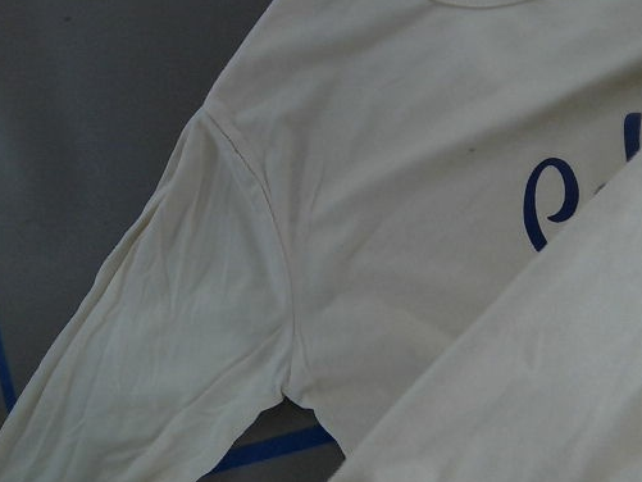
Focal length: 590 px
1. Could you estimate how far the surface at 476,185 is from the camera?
It's 11.1 inches away.
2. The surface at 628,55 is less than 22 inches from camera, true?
Yes
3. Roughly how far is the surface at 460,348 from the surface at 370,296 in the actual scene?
I get 4.0 inches.
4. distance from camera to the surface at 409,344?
11.3 inches, roughly.
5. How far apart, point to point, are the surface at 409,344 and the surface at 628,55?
Around 6.3 inches, point to point.
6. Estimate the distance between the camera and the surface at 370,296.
Roughly 11.6 inches from the viewpoint.
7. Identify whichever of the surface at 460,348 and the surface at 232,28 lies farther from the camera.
The surface at 232,28 is further.
